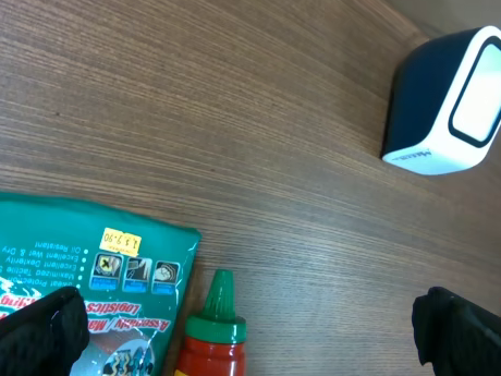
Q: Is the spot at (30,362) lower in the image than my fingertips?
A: Yes
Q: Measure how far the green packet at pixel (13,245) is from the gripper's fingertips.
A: About 14.5 cm
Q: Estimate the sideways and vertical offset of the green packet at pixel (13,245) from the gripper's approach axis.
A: 12.1 cm left / 3.5 cm down
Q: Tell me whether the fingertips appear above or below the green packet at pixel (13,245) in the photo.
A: Below
